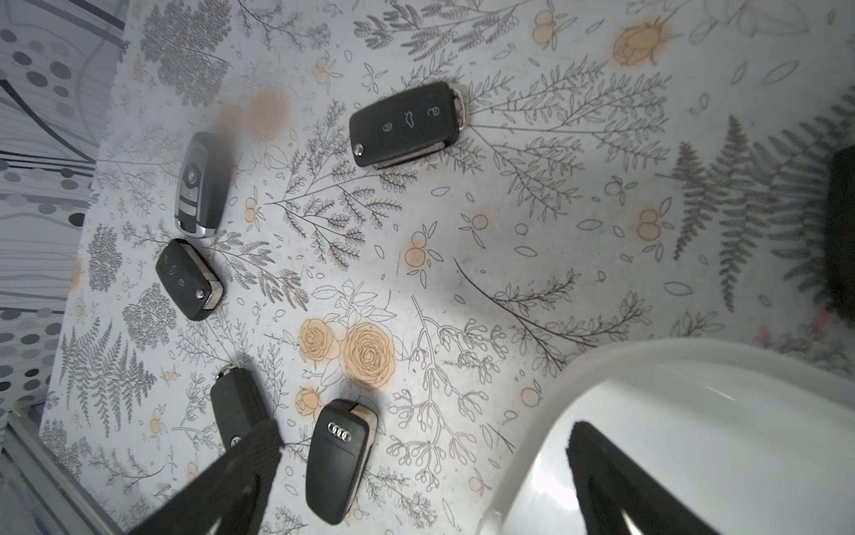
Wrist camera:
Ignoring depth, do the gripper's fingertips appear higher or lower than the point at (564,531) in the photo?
higher
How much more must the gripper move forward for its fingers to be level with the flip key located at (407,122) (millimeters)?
about 119 millimeters
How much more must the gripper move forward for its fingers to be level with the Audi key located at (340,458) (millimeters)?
about 43 millimeters
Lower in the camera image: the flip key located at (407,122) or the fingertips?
the fingertips
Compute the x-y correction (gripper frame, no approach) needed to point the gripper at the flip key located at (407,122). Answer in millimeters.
10 millimeters to the left; 81 millimeters up
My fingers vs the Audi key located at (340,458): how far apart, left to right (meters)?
0.047 meters to the left
